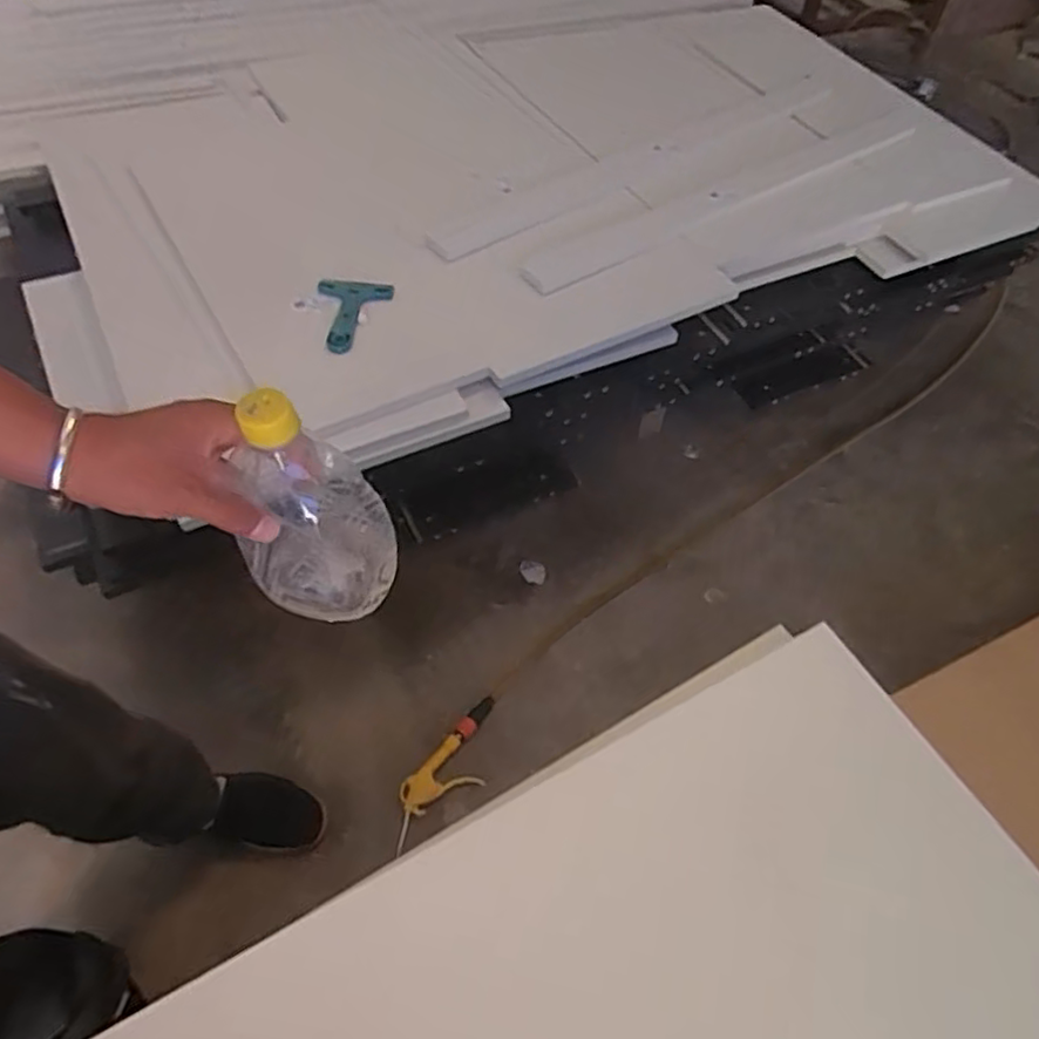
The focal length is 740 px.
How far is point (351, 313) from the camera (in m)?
0.986
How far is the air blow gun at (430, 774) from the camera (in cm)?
113.3
